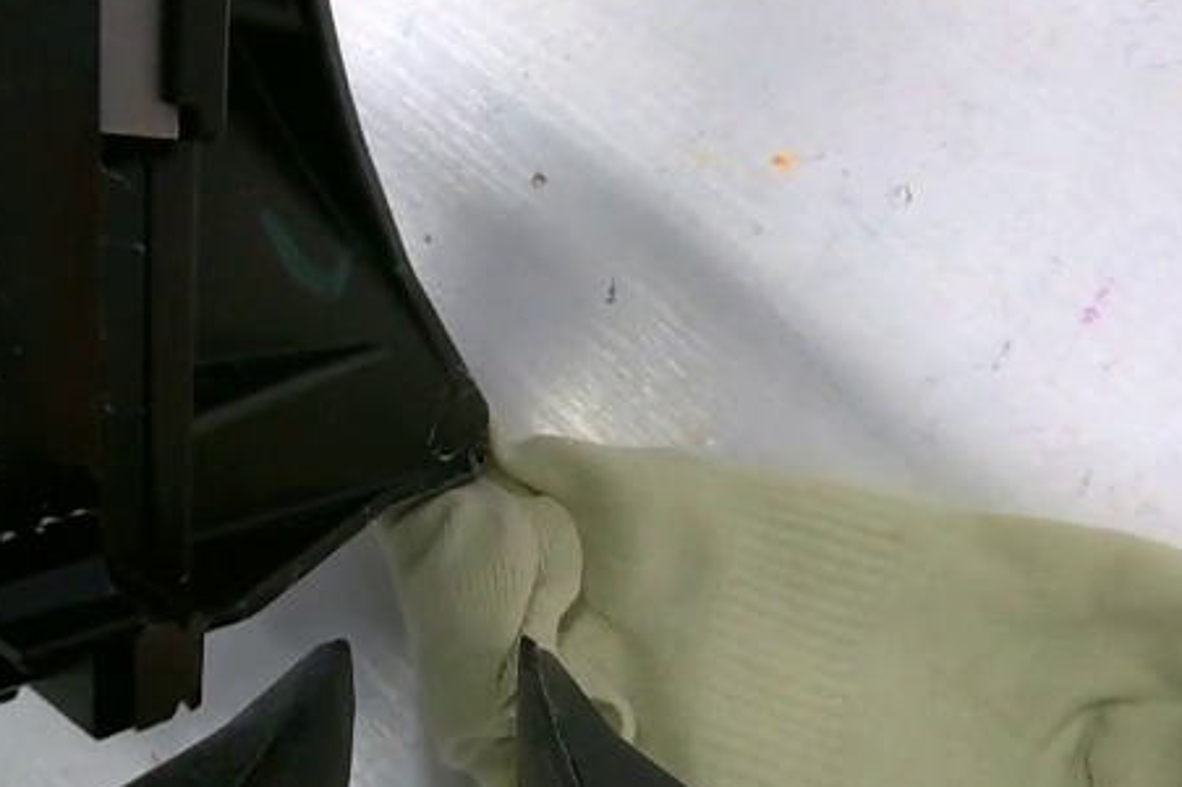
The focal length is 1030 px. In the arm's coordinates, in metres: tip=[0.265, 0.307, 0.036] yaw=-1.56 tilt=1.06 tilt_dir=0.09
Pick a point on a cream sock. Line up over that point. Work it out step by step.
Cream sock: at (843, 660)
Spot straight below the gripper: (448, 677)
Error right in the image: about 0.062 m
Error up in the image: about 0.002 m
Image right, in the arm's axes = (cos(yaw), sin(yaw)) = (cos(-1.56), sin(-1.56)) = (0.011, -1.000)
Image up, in the arm's axes = (-sin(yaw), cos(yaw)) = (1.000, 0.011)
Move = error right * image right + error up * image up = 0.062 * (0.011, -1.000) + 0.002 * (1.000, 0.011) = (0.003, -0.062) m
New position = tip + move = (0.265, 0.307) + (0.003, -0.062) = (0.268, 0.245) m
Distance to move = sqrt(0.003^2 + (-0.062)^2) = 0.062 m
Lined up before moving (within 0.02 m)? 0.062 >= 0.02, so no
